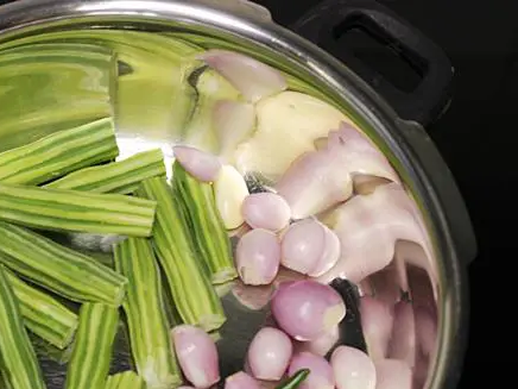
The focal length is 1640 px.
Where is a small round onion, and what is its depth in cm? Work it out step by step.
Location: (307, 309)
Opposite edges: (271, 306), (346, 313)
Size in pixels = √((346 − 271)² + (313 − 306)²) = 75 px
True size ≈ 2.6 cm
Distance from the camera = focal length × true size ÷ size in pixels = 1640 × 2.6 ÷ 75 = 56.9 cm
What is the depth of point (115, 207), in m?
0.56
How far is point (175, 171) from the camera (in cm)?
58.5
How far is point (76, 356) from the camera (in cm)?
54.5
